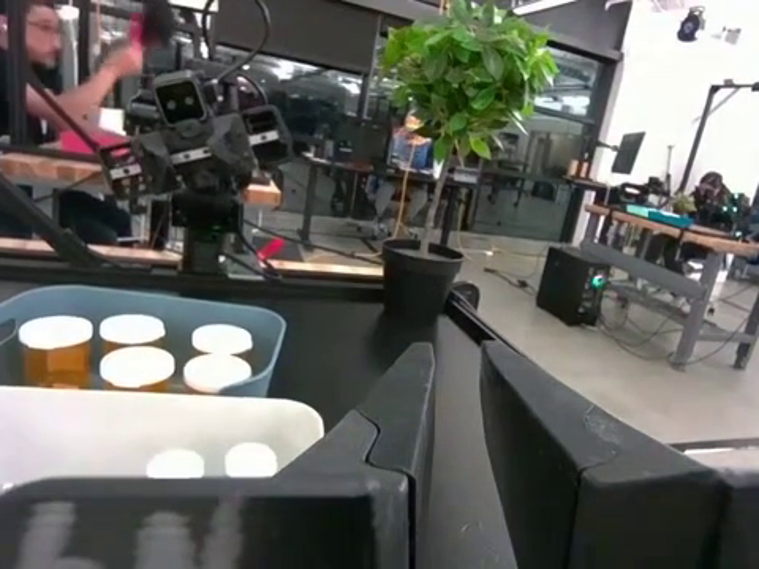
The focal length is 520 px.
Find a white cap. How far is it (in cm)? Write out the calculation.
Position in the image: (215, 370)
Endpoints: (184, 373), (252, 373)
Span in pixels = 252 − 184 = 68 px
Physical span ≈ 4.5 cm
Depth = focal length × physical span / span in pixels = 520 × 4.5 / 68 = 34.4 cm
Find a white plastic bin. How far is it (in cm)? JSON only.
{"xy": [0, 435], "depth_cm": 26.7}
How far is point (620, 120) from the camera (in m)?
5.162
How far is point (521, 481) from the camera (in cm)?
7.9
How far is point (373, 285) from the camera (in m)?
0.810
